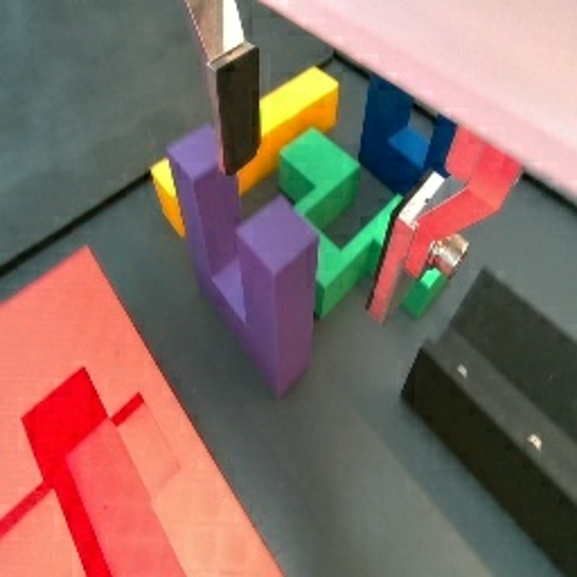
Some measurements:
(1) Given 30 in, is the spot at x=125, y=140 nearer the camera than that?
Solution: Yep
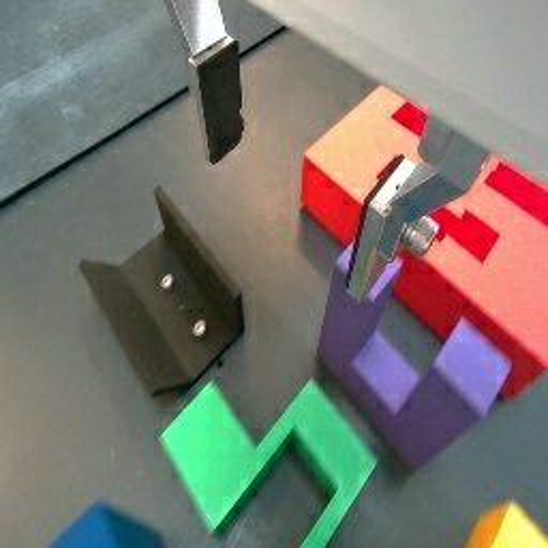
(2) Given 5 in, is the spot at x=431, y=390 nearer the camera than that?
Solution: Nope
